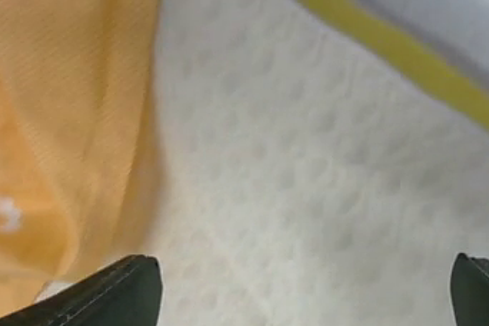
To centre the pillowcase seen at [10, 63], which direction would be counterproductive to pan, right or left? Right
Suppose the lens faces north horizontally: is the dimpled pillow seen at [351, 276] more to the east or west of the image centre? East
